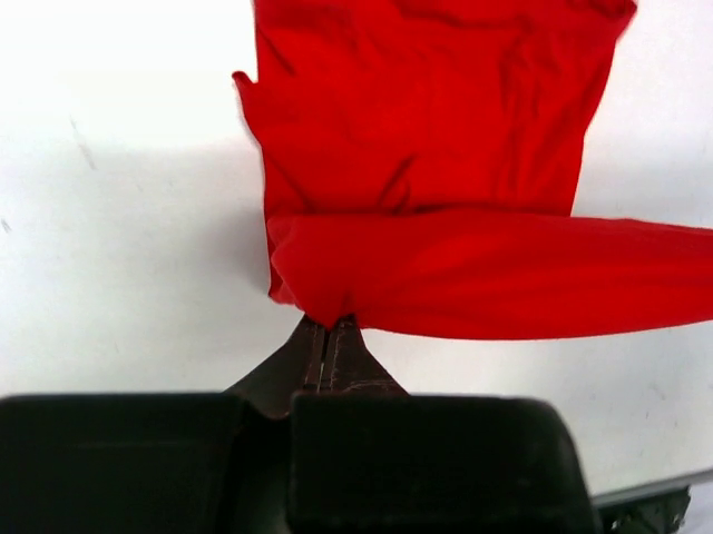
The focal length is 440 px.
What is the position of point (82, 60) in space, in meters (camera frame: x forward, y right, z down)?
(0.239, -0.147, -0.117)

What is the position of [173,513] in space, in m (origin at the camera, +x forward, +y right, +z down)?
(0.031, -0.013, 0.017)

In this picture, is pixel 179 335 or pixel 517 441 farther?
pixel 179 335

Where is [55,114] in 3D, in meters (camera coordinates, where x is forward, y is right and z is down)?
(0.245, -0.166, -0.089)

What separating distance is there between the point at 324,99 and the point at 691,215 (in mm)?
344

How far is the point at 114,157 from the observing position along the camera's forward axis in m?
0.26

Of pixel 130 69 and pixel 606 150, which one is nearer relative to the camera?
pixel 130 69

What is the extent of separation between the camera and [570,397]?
0.43 m

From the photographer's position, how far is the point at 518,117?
304 millimetres

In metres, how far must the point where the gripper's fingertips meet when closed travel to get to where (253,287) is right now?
0.17

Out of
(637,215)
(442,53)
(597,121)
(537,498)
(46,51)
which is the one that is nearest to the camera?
(537,498)

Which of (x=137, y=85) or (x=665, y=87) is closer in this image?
(x=137, y=85)

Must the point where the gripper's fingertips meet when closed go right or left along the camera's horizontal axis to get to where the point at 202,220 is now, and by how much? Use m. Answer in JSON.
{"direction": "left", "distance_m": 0.090}

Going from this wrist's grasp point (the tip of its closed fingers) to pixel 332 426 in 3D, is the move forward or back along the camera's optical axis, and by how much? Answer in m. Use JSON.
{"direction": "back", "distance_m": 0.116}

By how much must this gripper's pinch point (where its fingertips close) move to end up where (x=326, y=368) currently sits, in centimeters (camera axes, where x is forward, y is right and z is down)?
(-5.6, 0.1, 0.4)

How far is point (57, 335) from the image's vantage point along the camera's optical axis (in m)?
0.29

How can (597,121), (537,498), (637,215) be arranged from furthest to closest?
1. (637,215)
2. (597,121)
3. (537,498)

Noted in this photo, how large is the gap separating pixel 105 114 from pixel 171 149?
0.04 meters

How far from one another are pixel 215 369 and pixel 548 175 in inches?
11.23

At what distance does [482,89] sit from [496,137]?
0.03 meters

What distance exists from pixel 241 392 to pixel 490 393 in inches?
14.44

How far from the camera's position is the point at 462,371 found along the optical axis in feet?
1.26

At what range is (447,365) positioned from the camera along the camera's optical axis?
0.38m

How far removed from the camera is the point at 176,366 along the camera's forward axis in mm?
317

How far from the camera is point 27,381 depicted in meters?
0.29

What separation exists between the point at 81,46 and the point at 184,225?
11.2 centimetres

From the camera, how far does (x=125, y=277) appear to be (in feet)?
0.94
